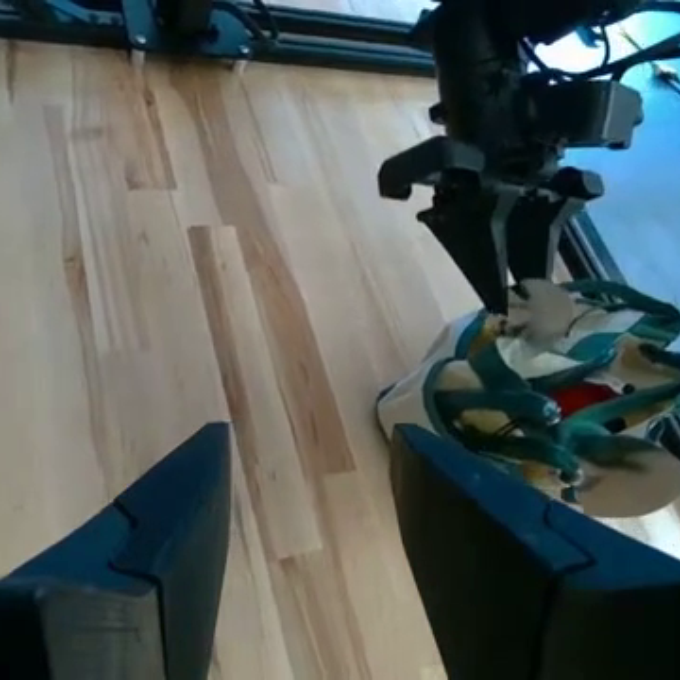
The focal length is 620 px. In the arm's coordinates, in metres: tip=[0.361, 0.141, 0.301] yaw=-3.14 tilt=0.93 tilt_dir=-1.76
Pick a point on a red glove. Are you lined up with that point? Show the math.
Red glove: at (584, 401)
Where the gripper would land if it went straight down: (153, 630)
Error right in the picture ≈ 0.258 m
Error up in the picture ≈ 0.135 m
Picture right, in the arm's axes = (cos(yaw), sin(yaw)) = (cos(-3.14), sin(-3.14)) = (-1.000, -0.002)
Picture up, in the arm's axes = (-sin(yaw), cos(yaw)) = (0.002, -1.000)
Move = error right × picture right + error up × picture up = 0.258 × (-1.000, -0.002) + 0.135 × (0.002, -1.000) = (-0.258, -0.136) m
New position = tip + move = (0.361, 0.141) + (-0.258, -0.136) = (0.103, 0.005) m
Distance to move = √((-0.258)² + (-0.136)²) = 0.292 m
Lined up (within 0.02 m)? 0.292 ≥ 0.02, so no
